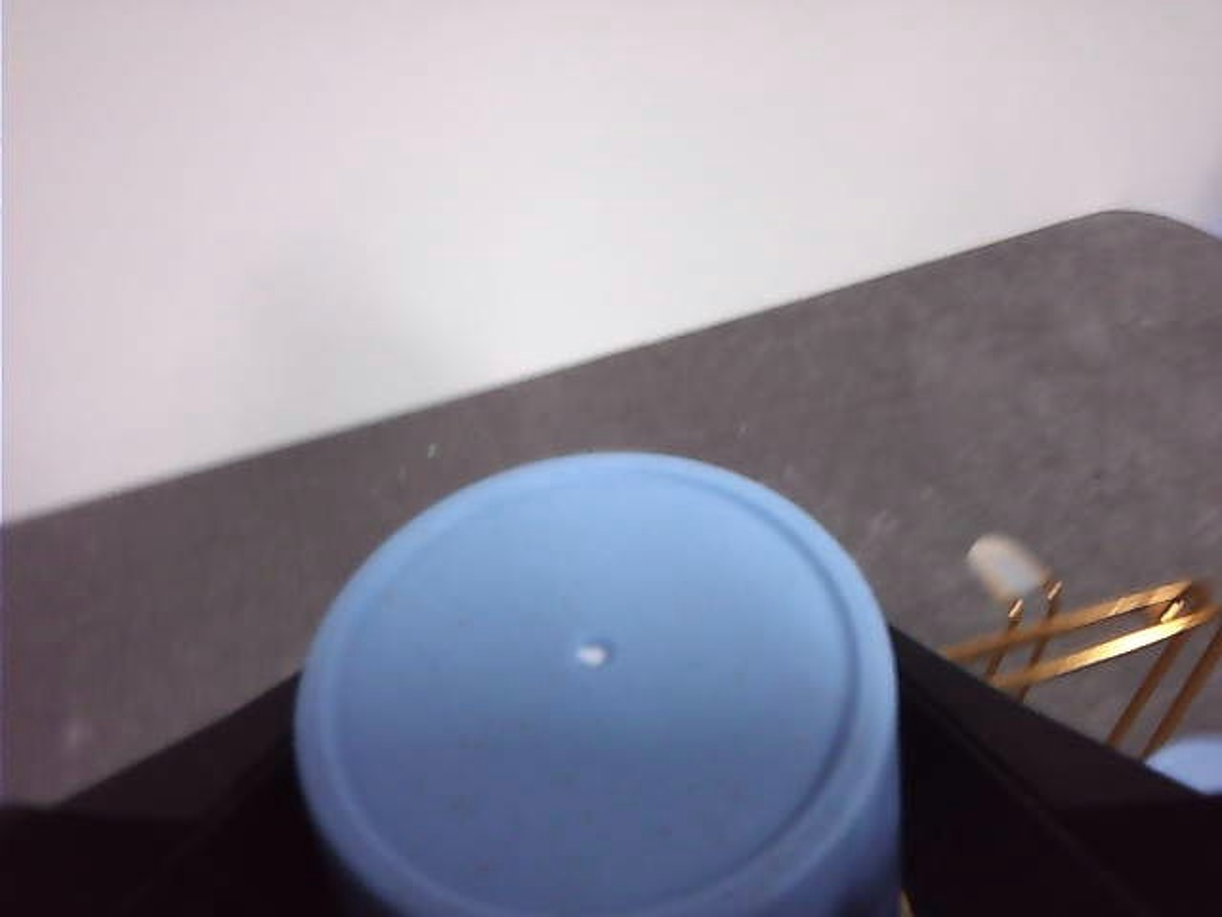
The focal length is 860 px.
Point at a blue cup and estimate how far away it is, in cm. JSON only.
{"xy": [600, 692], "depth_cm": 8.3}
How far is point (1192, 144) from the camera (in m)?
0.821
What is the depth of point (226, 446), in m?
0.588
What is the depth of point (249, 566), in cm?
52.5
